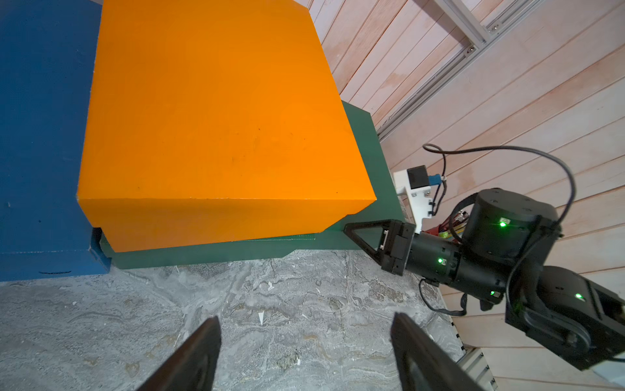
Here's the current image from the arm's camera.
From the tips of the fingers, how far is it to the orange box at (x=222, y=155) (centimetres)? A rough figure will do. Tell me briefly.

Around 13 centimeters to the orange box at (x=222, y=155).

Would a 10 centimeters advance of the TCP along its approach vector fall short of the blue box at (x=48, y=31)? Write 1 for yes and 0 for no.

1

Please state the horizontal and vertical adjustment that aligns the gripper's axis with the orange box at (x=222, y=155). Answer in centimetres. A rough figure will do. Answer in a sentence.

The gripper should go 7 centimeters left and 4 centimeters up.

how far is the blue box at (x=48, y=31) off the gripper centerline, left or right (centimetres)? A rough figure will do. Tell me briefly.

Just about 31 centimeters left.

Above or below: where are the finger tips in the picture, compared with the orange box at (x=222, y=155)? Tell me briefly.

The finger tips appear below the orange box at (x=222, y=155) in the picture.

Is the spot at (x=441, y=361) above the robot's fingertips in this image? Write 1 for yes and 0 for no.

0.

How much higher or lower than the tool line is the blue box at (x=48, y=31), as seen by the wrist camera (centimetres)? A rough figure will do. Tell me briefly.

About 14 centimeters up.

